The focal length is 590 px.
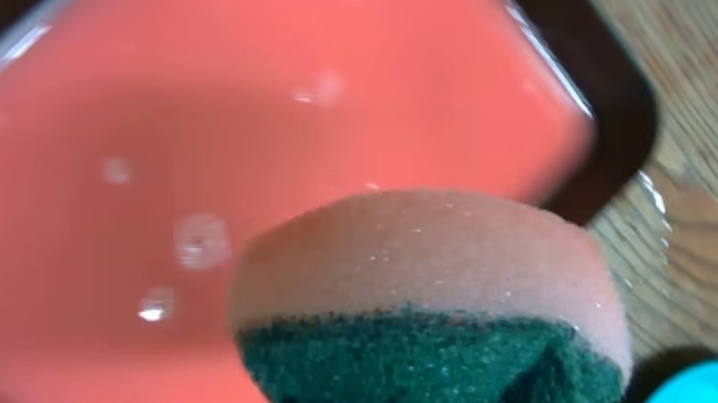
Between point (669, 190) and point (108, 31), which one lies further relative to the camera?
point (669, 190)

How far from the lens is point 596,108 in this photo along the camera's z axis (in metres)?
0.240

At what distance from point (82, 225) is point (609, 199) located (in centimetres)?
19.0

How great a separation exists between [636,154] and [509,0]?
78mm

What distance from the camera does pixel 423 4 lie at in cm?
23.1

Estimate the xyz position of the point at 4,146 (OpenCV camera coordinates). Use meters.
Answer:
(-0.118, -0.018, 0.210)

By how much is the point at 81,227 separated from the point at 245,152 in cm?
6.3

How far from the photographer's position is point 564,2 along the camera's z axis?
0.216 m

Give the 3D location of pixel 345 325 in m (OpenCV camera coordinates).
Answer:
(-0.001, 0.014, 0.068)

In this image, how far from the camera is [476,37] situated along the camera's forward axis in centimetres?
23.5

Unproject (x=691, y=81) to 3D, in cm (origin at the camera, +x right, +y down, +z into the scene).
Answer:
(15.2, -5.5, 26.2)

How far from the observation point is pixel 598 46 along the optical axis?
0.217 metres

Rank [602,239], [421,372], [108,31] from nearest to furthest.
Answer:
1. [421,372]
2. [108,31]
3. [602,239]

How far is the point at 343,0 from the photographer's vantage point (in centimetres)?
22.6

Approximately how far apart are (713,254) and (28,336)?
0.963ft

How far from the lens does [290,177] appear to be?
0.746 feet

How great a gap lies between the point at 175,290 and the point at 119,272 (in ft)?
0.067

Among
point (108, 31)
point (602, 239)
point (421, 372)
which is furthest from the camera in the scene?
point (602, 239)

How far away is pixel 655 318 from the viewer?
26.7 cm

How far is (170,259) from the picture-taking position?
222 mm

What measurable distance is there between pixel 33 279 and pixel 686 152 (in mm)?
274

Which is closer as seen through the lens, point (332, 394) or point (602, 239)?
point (332, 394)
